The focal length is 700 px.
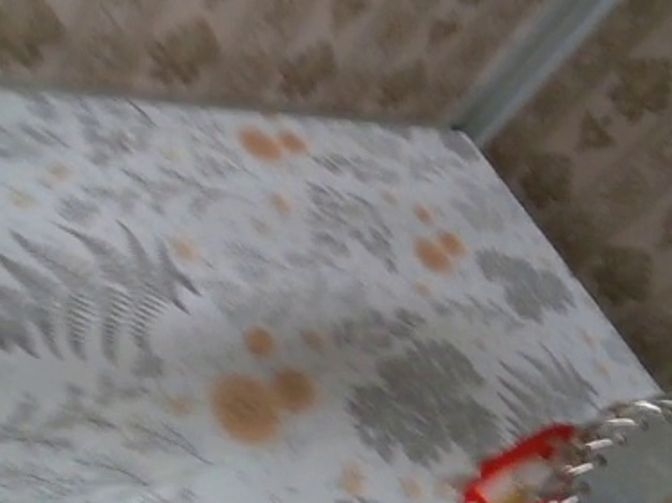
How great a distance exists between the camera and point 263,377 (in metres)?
0.437

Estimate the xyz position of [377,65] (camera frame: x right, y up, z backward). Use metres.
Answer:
(0.040, 0.188, -0.743)

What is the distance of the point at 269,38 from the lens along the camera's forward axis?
0.632 meters

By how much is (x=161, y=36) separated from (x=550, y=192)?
0.498 meters

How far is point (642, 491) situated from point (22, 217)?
0.358 meters

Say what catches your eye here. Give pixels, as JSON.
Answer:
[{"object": "keyring", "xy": [671, 471]}]

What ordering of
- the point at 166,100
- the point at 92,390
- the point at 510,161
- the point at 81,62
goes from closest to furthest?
the point at 92,390, the point at 81,62, the point at 166,100, the point at 510,161

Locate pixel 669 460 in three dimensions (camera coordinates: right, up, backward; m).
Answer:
(0.102, -0.064, -0.220)

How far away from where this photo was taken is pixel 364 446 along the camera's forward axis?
448mm

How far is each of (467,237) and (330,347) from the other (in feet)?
0.859

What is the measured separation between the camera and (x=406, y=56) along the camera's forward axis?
75.8 centimetres

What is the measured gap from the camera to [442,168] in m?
0.772

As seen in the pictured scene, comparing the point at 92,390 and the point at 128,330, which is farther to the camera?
the point at 128,330

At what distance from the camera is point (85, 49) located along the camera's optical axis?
0.533 meters

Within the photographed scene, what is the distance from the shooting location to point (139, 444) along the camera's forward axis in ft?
1.172

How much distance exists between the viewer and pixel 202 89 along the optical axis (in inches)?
24.98

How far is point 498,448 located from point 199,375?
0.786 feet

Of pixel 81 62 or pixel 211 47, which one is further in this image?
pixel 211 47
